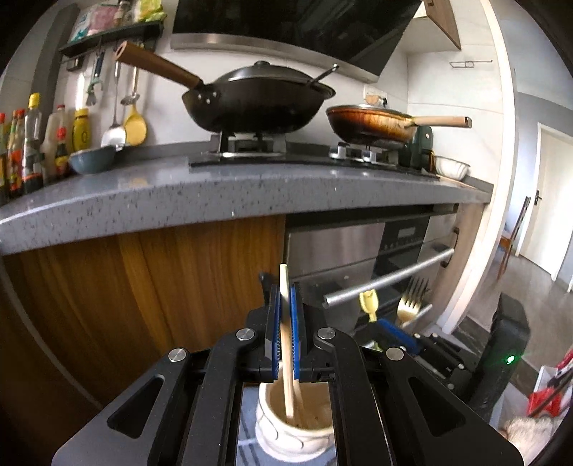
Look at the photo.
**Question:** Depth to the cream ceramic holder located at (287, 426), please.
a. 7.5cm b. 11.9cm
**Answer:** b

**Question:** Does the camera see the spot at pixel (133, 151) from a shorter distance than the spot at pixel (357, 171)?
a. No b. Yes
**Answer:** a

**Question:** depth of the spot at pixel (366, 235)
a. 24.8cm b. 37.3cm
**Answer:** b

**Question:** i need the depth for the spot at pixel (397, 251)
a. 83.6cm b. 157.2cm c. 44.5cm
**Answer:** c

